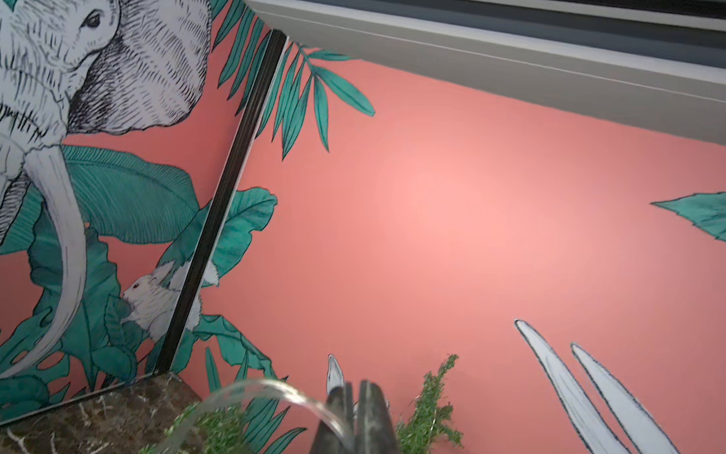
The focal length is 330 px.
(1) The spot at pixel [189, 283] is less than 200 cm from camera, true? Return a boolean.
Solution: true
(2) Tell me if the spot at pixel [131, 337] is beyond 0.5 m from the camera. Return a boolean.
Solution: true
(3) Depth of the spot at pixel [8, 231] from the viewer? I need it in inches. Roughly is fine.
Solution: 22 in
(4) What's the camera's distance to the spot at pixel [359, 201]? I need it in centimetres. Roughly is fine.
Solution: 80 cm
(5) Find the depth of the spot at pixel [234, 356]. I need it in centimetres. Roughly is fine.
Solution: 89 cm
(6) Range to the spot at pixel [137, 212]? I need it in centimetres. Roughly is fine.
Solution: 73 cm
